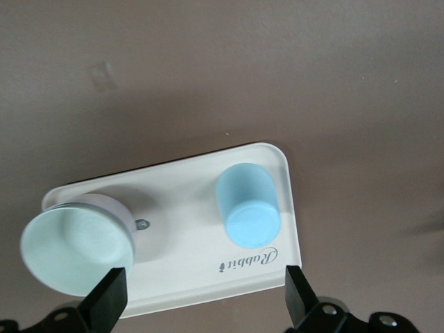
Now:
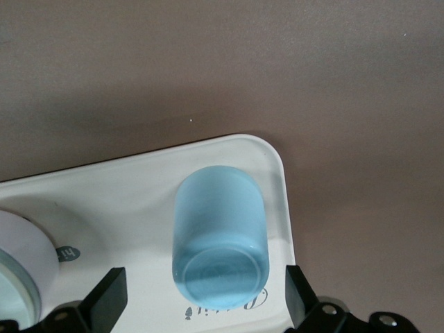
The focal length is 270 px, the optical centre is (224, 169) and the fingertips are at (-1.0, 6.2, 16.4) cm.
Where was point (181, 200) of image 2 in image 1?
[222, 185]
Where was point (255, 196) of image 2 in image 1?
[270, 182]
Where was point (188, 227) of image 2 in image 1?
[230, 200]
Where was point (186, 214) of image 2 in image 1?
[228, 193]
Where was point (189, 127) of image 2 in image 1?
[225, 139]
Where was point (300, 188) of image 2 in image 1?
[299, 177]
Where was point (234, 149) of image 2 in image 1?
[255, 152]
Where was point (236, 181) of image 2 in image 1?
[257, 172]
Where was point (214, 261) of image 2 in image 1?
[249, 216]
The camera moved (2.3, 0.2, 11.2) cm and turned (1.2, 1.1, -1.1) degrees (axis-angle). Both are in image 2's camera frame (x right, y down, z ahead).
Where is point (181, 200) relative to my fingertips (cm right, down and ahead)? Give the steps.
Same point in image 1: (222, 185)
Lens distortion: small
Without the rotation = (222, 185) rotated by (-1.2, -1.1, 1.1) degrees = (216, 191)
Disparity in x = 216 - 181 = 35 px
Pixels from centre = 216 - 224 = -8 px
Depth = (focal length · move right - pixels from centre · move ahead) / disparity = (270 · 2.3 - (-8) · 11.2) / 35 = (621 - (-89.6)) / 35 = 710.6 / 35 = 20.3 cm
Right of the camera = (x - centre x) · depth / focal length = (181 - 224) · 20.3 / 270 = -3.2 cm
Down from the camera = (y - centre y) · depth / focal length = (200 - 169) · 20.3 / 270 = 2.3 cm
From the fingertips = (right, down, depth) - fingertips = (-3.2, 2.3, 20.3) - (-1.0, 6.2, 16.4) = (-2.2, -3.9, 3.9) cm
Between the fingers? no
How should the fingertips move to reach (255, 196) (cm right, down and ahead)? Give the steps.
Same point in image 1: (270, 182)
Lens distortion: small
Without the rotation = (270, 182) rotated by (-1.2, -1.1, 1.1) degrees = (264, 188)
Disparity in x = 264 - 255 = 9 px, too small to triangulate
Depth ≈ 20.1 cm
Right of the camera = (x - centre x) · depth / focal length = (255 - 224) · 20.1 / 270 = 2.3 cm
Down from the camera = (y - centre y) · depth / focal length = (196 - 169) · 20.1 / 270 = 2.0 cm
From the fingertips = (right, down, depth) - fingertips = (2.3, 2.0, 20.1) - (-1.0, 6.2, 16.4) = (3.3, -4.2, 3.7) cm
Between the fingers? no
